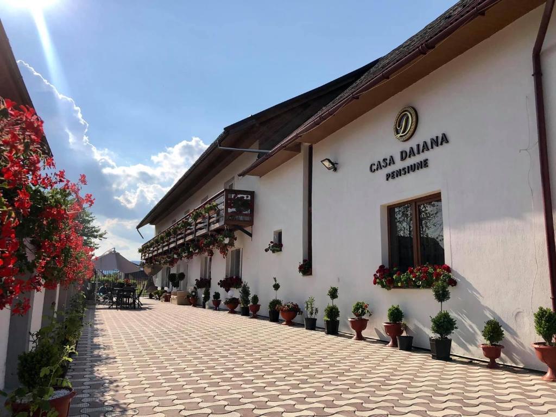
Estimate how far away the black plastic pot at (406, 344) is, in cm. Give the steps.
Endpoints: (397, 342), (412, 342)
True span ≈ 26.6 cm
Apparent span = 412 - 397 = 15 px
Focal length ≈ 440 px
Depth = focal length · true span / apparent span = 440 · 26.6 / 15 = 780.3 cm
